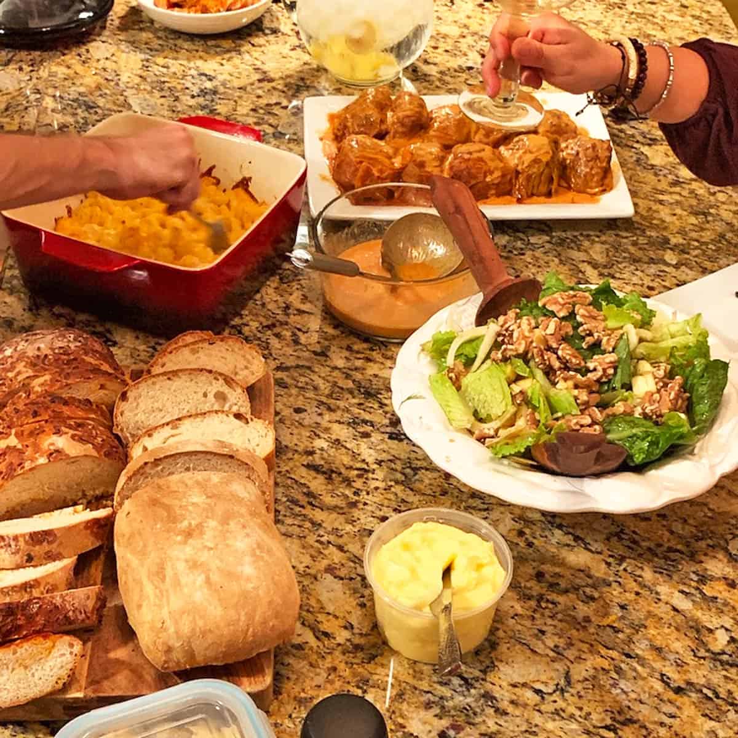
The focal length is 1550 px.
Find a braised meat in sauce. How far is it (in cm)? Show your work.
Location: (461, 154)
Edges: (324, 138), (609, 169)
Apparent size = sqrt((609 - 324)^2 + (169 - 138)^2) = 287 px
True size ≈ 31.8 cm
Depth = focal length * true size / apparent size = 1550 * 31.8 / 287 = 171.7 cm
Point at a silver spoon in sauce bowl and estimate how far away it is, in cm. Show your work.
Location: (399, 252)
Edges: (296, 265), (455, 243)
Apparent size = sqrt((455 - 296)^2 + (265 - 243)^2) = 161 px
True size ≈ 16.1 cm
Depth = focal length * true size / apparent size = 1550 * 16.1 / 161 = 155.0 cm
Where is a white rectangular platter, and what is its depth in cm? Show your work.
Location: (492, 211)
Edges: (306, 158), (623, 176)
Apparent size = sqrt((623 - 306)^2 + (176 - 158)^2) = 318 px
True size ≈ 35.2 cm
Depth = focal length * true size / apparent size = 1550 * 35.2 / 318 = 171.6 cm
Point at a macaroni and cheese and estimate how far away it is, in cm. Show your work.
Location: (161, 226)
Edges: (56, 230), (264, 211)
Apparent size = sqrt((264 - 56)^2 + (230 - 211)^2) = 209 px
True size ≈ 21.4 cm
Depth = focal length * true size / apparent size = 1550 * 21.4 / 209 = 158.7 cm
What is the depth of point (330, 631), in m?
1.289
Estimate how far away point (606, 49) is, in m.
1.671
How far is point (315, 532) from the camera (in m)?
1.366
